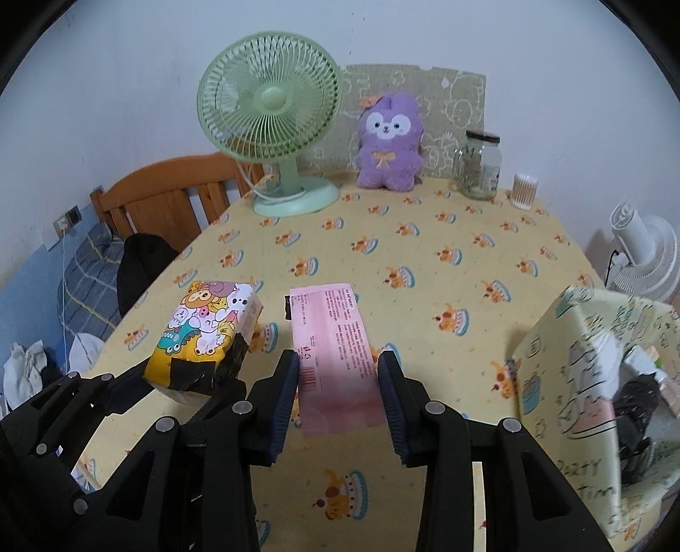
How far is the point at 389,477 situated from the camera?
0.479 feet

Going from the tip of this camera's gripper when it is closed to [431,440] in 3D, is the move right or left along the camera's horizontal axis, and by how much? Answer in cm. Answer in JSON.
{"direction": "right", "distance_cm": 2.7}

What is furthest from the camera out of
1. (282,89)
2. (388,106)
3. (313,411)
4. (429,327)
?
(388,106)

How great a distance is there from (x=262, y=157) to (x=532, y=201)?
0.536 metres

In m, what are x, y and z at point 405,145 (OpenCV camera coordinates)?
(0.132, -0.289, 0.445)

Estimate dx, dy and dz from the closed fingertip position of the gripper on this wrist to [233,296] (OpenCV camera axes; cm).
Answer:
(-6.3, -3.4, 1.7)

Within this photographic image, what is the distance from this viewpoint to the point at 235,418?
72mm

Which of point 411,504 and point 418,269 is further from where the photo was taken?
point 418,269

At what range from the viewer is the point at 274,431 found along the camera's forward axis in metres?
0.073

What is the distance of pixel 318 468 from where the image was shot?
15.6 cm

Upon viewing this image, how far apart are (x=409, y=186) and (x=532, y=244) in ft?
0.882

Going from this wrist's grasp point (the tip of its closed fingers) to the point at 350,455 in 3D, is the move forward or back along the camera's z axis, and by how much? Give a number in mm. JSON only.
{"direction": "forward", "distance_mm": 33}

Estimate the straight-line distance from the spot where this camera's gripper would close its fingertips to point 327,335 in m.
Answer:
0.017

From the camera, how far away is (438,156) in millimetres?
526

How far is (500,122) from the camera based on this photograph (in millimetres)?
421

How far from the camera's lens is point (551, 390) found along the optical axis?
11.7cm

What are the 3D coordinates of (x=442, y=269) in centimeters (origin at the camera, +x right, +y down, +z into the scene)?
(12.9, -2.9, 30.6)

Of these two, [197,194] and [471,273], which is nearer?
[471,273]

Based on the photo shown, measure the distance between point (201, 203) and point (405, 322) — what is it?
0.754 m

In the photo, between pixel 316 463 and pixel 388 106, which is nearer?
pixel 316 463

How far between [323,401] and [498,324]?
8.30 inches

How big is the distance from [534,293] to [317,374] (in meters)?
0.290

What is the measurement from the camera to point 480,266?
30.4 cm

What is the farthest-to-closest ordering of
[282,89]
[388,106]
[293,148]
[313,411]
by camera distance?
[388,106] > [293,148] > [282,89] > [313,411]

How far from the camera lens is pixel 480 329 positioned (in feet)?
0.763

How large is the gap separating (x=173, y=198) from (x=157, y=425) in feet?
2.959

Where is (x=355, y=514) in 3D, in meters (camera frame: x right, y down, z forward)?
(0.011, 0.147, 0.128)
